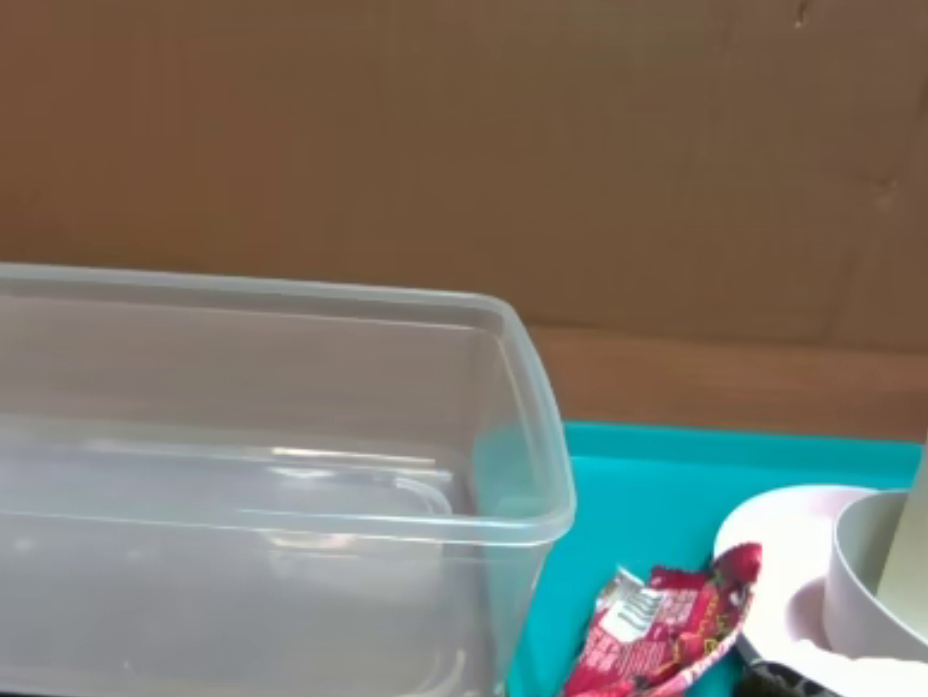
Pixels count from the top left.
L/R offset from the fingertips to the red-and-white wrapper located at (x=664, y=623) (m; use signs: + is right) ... 0.114
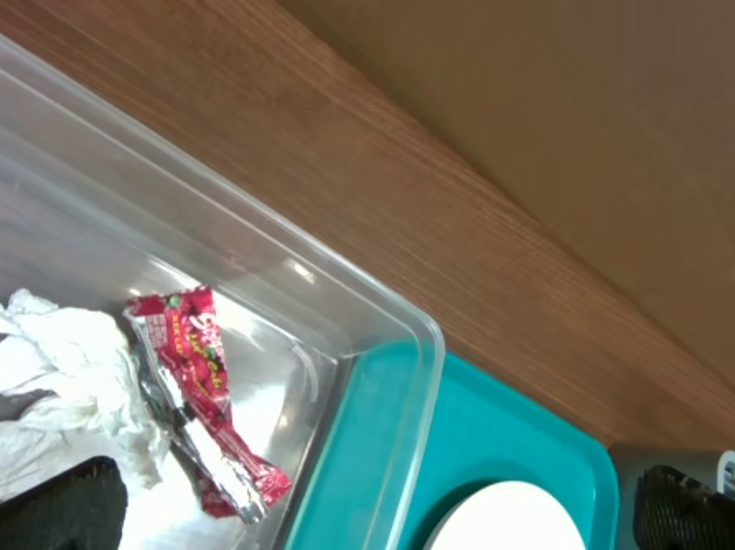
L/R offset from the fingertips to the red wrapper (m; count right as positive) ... -0.113
